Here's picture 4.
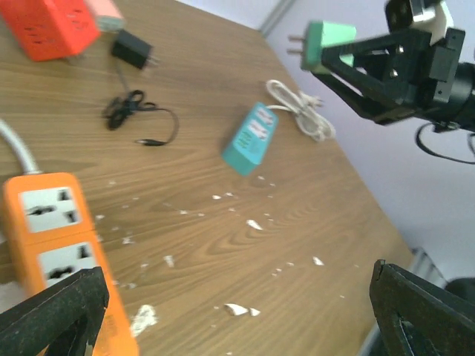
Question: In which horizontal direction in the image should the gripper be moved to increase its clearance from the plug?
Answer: left

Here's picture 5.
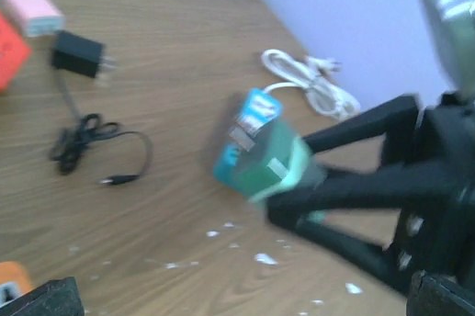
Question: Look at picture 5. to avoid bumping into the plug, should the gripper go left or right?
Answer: right

